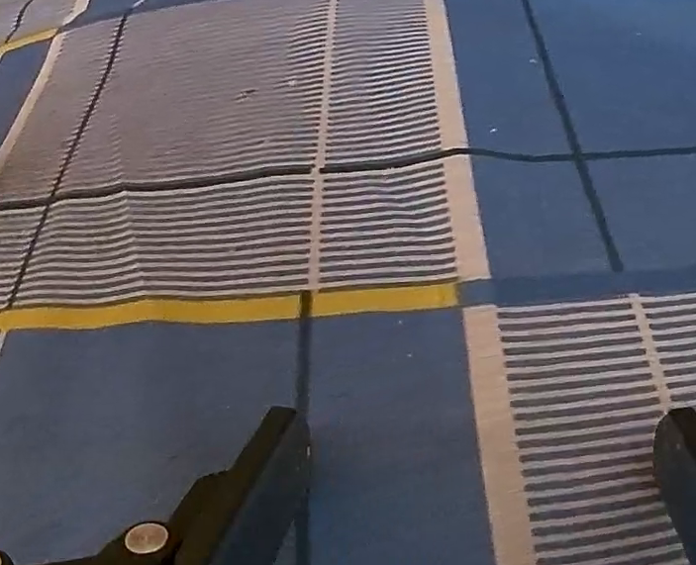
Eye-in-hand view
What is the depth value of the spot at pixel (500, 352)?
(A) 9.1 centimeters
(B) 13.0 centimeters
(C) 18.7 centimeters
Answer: (B) 13.0 centimeters
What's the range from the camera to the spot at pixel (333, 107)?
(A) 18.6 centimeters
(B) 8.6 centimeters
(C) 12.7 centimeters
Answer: (A) 18.6 centimeters
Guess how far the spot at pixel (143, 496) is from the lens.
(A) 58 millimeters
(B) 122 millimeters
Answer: (B) 122 millimeters
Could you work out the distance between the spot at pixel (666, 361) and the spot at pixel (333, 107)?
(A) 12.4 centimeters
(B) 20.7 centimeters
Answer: (A) 12.4 centimeters
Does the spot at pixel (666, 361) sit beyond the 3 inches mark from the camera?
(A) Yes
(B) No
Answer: (A) Yes
